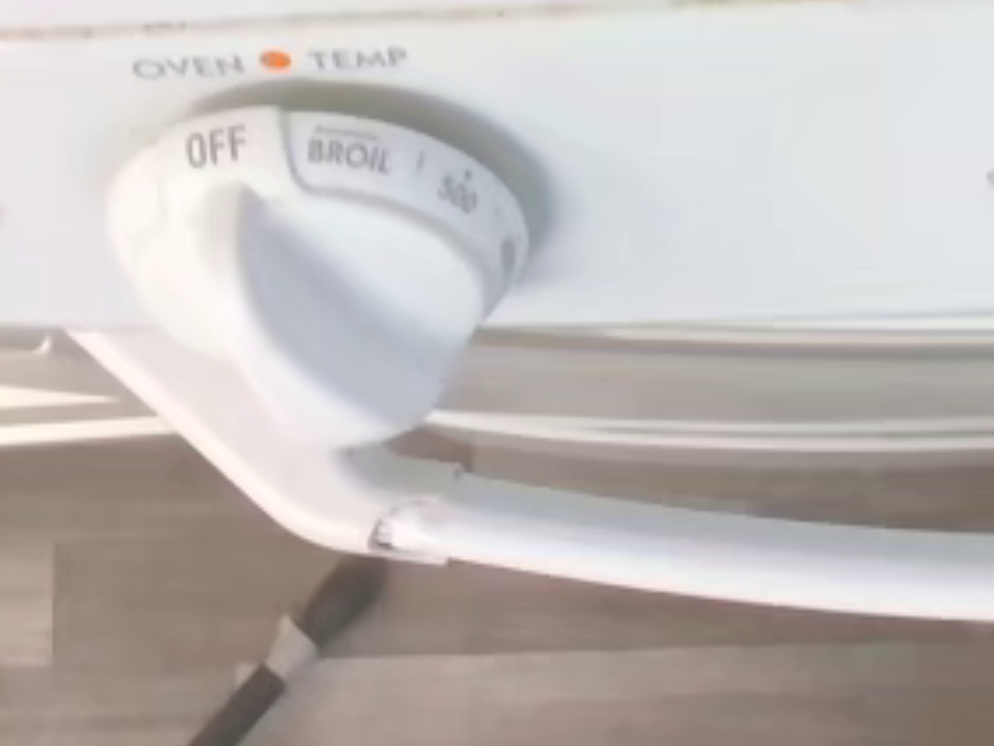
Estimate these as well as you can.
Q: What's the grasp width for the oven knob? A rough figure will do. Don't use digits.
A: Two inches.
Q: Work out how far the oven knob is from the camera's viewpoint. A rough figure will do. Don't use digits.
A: Eleven inches.
